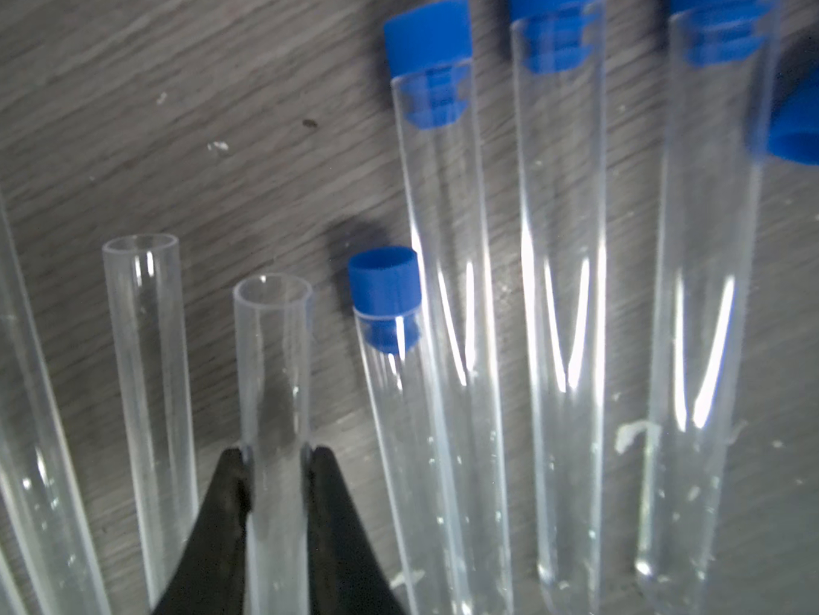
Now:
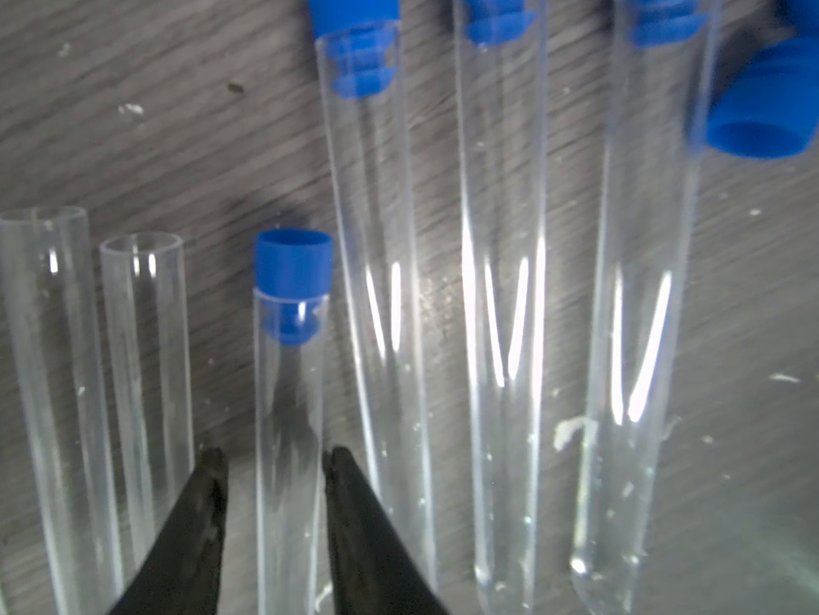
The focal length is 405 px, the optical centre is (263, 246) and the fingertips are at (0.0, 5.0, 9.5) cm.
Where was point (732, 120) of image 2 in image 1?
[795, 131]
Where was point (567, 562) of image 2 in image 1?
[632, 564]
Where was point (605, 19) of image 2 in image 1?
[660, 39]
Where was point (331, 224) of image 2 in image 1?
[400, 240]
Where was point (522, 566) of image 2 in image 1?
[586, 567]
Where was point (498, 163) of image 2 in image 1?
[556, 179]
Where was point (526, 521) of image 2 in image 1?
[590, 523]
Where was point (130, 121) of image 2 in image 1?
[217, 156]
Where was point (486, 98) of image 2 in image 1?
[543, 120]
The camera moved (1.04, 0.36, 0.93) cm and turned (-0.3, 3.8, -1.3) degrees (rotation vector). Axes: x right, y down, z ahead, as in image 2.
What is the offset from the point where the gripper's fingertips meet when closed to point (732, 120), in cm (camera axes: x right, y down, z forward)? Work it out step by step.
Match in image 1: (795, 131)
Lens distortion: small
With the camera's turn undone = (795, 131) rotated by (0.3, -3.8, 1.3) degrees = (730, 149)
Shift in y = 149 - 120 = 29 px
Pixels from centre = 149 - 246 = -97 px
Depth = (focal length * move down - pixels from centre * move ahead) / shift = (405 * 0.36 - (-97) * 0.93) / 29 = (145.8 - (-90.21)) / 29 = 236.01 / 29 = 8.1 cm
Right of the camera ~ 9.5 cm
Down from the camera ~ -2.4 cm
Offset = (right, down, depth) - fingertips = (9.5, -2.4, 8.1) - (0.0, 5.0, 9.5) = (9.5, -7.4, -1.4) cm
Between the fingers? no
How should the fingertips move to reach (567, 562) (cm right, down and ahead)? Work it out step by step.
Match in image 1: (632, 564)
Lens distortion: small
With the camera's turn undone = (632, 564) rotated by (0.3, -3.8, 1.3) degrees = (578, 551)
Shift in x = 578 - 567 = 11 px
Pixels from centre = 578 - 263 = 315 px
Depth = (focal length * move right - pixels from centre * move ahead) / shift = (405 * 1.04 - 315 * 0.93) / 11 = (421.2 - 292.95) / 11 = 128.25 / 11 = 11.7 cm
Right of the camera ~ 8.8 cm
Down from the camera ~ 8.6 cm
Offset = (right, down, depth) - fingertips = (8.8, 8.6, 11.7) - (0.0, 5.0, 9.5) = (8.8, 3.6, 2.2) cm
Between the fingers? no
